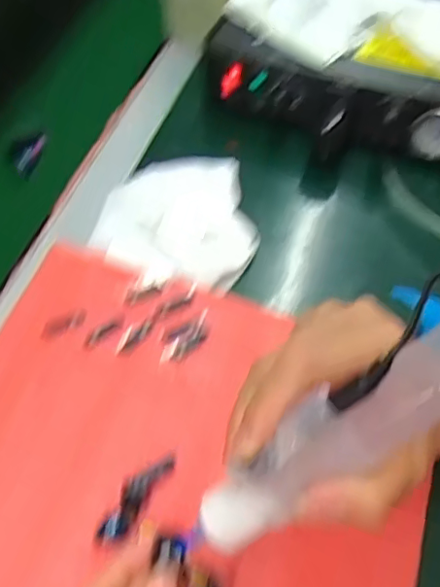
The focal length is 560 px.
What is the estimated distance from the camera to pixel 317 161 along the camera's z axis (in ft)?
1.51

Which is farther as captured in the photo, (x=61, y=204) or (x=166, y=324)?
(x=61, y=204)

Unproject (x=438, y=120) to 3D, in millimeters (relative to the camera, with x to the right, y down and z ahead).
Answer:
(159, -126, 409)

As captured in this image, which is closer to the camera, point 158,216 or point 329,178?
point 158,216

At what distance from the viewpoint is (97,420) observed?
1.053ft

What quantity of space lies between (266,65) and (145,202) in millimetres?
148

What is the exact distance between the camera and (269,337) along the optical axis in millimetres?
343

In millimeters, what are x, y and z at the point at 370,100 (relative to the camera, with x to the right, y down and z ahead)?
(111, -143, 411)

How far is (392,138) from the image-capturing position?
430mm

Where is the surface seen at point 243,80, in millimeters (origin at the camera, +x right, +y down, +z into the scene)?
(19, -170, 440)

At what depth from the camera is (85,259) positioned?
1.221 feet

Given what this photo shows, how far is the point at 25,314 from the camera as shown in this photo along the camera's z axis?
1.159ft

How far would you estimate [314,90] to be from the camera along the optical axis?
427 millimetres

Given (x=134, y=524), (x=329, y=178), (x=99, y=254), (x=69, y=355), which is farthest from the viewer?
(x=329, y=178)

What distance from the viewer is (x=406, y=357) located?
0.19 metres

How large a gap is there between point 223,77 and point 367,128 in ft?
0.40

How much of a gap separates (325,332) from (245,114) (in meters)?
0.29

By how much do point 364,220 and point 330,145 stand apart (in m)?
0.08

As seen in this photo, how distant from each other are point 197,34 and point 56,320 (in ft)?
1.18

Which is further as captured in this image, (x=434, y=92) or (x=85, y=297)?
(x=434, y=92)

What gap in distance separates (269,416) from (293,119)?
12.24 inches

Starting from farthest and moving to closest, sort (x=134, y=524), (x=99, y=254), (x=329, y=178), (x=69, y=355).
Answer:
(x=329, y=178), (x=99, y=254), (x=69, y=355), (x=134, y=524)

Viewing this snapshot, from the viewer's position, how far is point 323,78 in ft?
1.37
